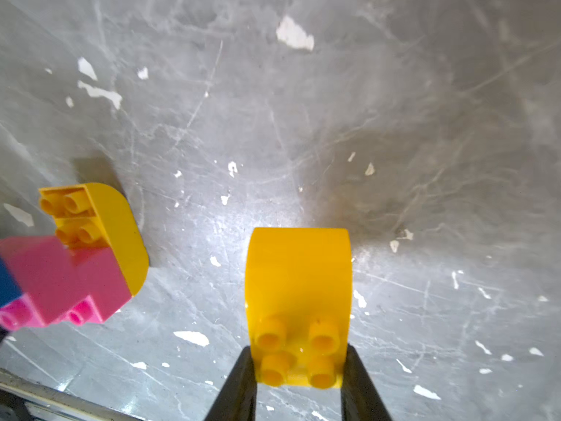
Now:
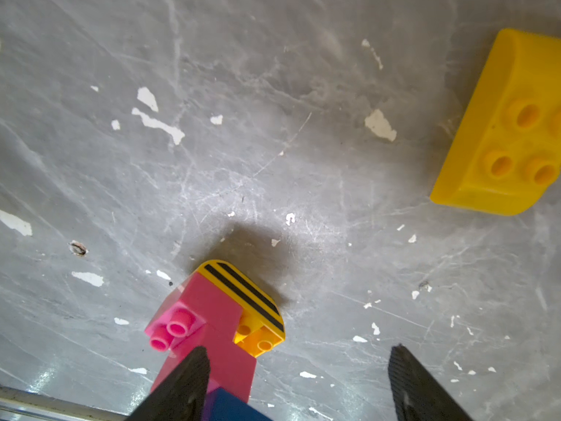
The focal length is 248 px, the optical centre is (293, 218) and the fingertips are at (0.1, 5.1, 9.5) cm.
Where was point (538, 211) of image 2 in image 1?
[526, 99]
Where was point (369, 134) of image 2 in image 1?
[285, 48]
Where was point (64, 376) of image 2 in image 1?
[83, 373]
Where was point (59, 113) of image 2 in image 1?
[30, 102]
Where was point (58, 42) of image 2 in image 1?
[18, 37]
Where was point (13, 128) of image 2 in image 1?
[4, 125]
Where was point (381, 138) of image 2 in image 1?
[298, 49]
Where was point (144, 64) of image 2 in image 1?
[77, 36]
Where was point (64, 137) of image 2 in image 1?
[37, 123]
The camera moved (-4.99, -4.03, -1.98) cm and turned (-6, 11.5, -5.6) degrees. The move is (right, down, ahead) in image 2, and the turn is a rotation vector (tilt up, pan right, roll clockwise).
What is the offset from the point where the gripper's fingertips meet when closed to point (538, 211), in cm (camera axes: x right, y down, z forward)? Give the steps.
In image 1: (526, 99)
Lens distortion: small
With the camera's turn undone = (526, 99) rotated by (6, -11.5, 5.6) degrees = (464, 106)
Disparity in y = 106 − 211 = -105 px
Pixels from centre = 106 − 218 = -112 px
Depth = (focal length × move down − pixels from centre × move ahead) / disparity = (248 × (-4.03) − (-112) × (-1.98)) / (-105) = (-999.44 − 221.76) / (-105) = -1221.2 / (-105) = 11.6 cm
Right of the camera = (x − centre x) × depth / focal length = (538 − 293) × 11.6 / 248 = 11.5 cm
Down from the camera = (y − centre y) × depth / focal length = (211 − 218) × 11.6 / 248 = -0.3 cm
Offset = (right, down, depth) − fingertips = (11.5, -0.3, 11.6) − (0.1, 5.1, 9.5) = (11.4, -5.4, 2.1) cm
Is that point where the fingertips would close? no
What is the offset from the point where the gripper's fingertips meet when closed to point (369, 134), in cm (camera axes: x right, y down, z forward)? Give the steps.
In image 1: (285, 48)
Lens distortion: small
With the camera's turn undone = (285, 48) rotated by (6, -11.5, 5.6) degrees = (251, 0)
Disparity in y = 0 − 134 = -134 px
Pixels from centre = 0 − 218 = -218 px
Depth = (focal length × move down − pixels from centre × move ahead) / disparity = (248 × (-4.03) − (-218) × (-1.98)) / (-134) = (-999.44 − 431.64) / (-134) = -1431.08 / (-134) = 10.7 cm
Right of the camera ≈ 3.3 cm
Down from the camera ≈ -3.4 cm
Offset = (right, down, depth) − fingertips = (3.3, -3.4, 10.7) − (0.1, 5.1, 9.5) = (3.2, -8.5, 1.2) cm
Is that point where the fingertips would close? no
